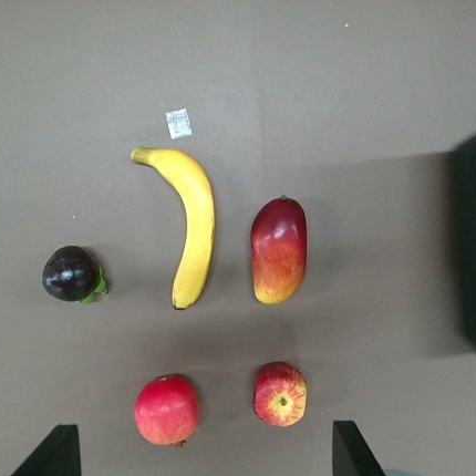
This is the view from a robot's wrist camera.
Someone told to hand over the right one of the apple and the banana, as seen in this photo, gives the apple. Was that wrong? No.
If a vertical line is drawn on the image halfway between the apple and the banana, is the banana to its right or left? Left.
